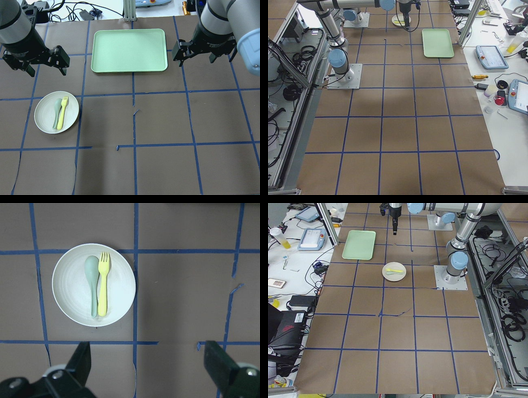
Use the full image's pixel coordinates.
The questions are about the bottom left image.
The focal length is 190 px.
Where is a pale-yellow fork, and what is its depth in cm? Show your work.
Location: (102, 284)
Endpoints: (100, 315), (105, 251)
Span in pixels = sqrt((105 - 100)**2 + (315 - 251)**2) = 64 px
Actual span ~ 15.5 cm
Distance = focal length * actual span / span in pixels = 190 * 15.5 / 64 = 46.0 cm
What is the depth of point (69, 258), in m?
0.439
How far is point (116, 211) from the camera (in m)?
0.432
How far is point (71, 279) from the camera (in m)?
0.466
